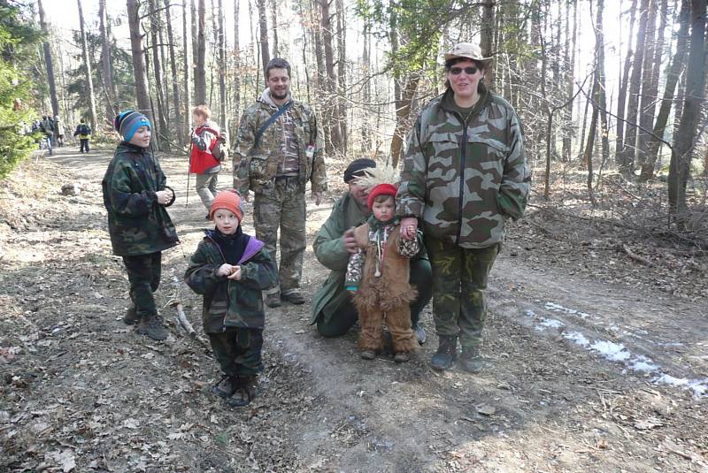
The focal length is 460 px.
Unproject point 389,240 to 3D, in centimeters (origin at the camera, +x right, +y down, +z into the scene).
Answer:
(28, 3, 356)

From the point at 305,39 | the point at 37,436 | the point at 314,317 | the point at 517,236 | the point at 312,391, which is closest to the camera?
the point at 37,436

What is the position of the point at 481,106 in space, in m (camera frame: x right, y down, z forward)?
(0.91, -0.93, 3.25)

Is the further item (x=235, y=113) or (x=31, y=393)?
(x=235, y=113)

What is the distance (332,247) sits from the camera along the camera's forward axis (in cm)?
377

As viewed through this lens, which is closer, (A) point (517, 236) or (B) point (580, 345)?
(B) point (580, 345)

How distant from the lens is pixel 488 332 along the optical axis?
4.57m

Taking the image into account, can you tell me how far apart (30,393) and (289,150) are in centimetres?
307

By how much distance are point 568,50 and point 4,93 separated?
670 inches

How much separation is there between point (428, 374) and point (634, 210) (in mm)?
5703

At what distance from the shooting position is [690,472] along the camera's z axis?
8.52 feet

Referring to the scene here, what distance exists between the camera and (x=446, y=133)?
3.27 meters

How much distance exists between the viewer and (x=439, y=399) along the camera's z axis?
3.29 meters

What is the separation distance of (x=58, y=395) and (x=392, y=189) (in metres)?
2.88

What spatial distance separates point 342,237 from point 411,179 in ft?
2.49

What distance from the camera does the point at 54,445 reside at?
2.80 m

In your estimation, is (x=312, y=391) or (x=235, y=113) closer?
(x=312, y=391)

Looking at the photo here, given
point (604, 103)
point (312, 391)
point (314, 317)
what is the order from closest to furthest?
point (312, 391) < point (314, 317) < point (604, 103)

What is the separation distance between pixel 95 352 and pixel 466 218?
10.7 feet

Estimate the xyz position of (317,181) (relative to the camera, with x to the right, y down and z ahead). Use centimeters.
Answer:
(-41, -62, 513)

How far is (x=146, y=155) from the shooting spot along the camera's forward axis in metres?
4.12

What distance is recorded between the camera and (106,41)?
31.1 metres

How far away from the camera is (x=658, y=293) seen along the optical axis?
5395 mm
